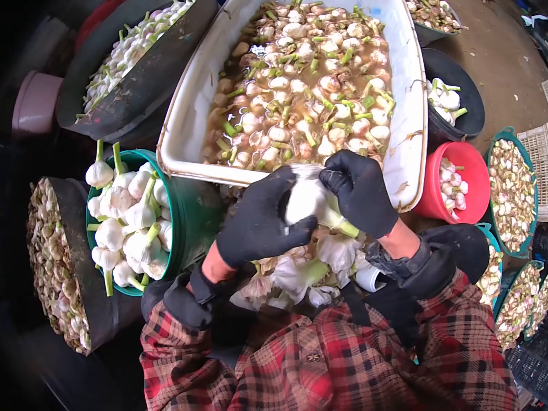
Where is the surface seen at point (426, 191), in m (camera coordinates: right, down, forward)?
(0.416, -0.043, 0.469)

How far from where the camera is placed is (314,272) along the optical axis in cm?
41.1

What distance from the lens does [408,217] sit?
23.96 inches

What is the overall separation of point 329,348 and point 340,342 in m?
0.017

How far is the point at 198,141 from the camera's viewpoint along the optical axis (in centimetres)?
45.2

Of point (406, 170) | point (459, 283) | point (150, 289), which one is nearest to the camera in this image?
point (459, 283)

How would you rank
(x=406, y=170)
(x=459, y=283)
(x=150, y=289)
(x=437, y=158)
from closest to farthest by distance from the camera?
(x=459, y=283), (x=150, y=289), (x=406, y=170), (x=437, y=158)

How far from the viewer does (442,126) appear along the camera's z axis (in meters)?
0.367

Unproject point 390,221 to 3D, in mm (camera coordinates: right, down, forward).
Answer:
(134, 18, 216)

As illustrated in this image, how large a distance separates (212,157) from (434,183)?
556 millimetres

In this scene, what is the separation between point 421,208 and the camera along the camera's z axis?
1.705 ft

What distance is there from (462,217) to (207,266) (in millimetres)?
694

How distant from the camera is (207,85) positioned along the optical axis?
1.374 ft

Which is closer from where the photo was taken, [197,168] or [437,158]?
[197,168]

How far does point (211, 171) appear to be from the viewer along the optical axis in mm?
341

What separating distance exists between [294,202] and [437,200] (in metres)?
0.443

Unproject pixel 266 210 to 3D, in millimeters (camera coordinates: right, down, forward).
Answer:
(-8, 5, 217)

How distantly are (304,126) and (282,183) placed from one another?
27.9 centimetres

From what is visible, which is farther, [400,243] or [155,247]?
[155,247]

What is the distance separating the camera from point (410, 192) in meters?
0.306

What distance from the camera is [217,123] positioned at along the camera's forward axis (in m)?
0.472

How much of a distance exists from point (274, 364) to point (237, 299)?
25.1cm
